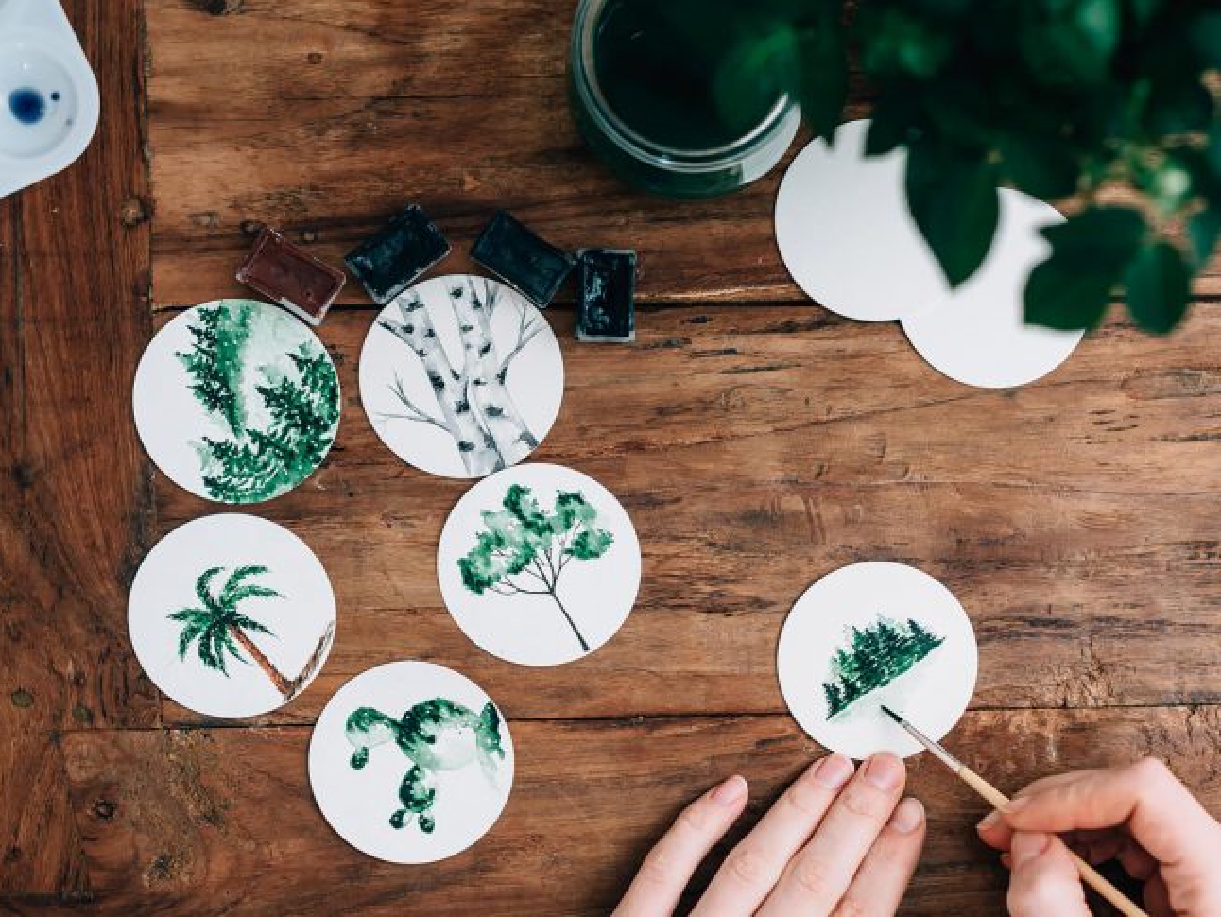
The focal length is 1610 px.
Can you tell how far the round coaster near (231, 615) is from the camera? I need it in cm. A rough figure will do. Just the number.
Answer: 55
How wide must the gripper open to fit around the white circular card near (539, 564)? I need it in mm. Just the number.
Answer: 69
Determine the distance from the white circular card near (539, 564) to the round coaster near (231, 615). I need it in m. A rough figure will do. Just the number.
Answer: 0.11
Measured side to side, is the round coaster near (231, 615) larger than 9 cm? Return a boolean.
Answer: False
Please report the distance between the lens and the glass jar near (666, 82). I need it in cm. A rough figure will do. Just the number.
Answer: 50
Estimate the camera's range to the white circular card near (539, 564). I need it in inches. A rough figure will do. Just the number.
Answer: 22
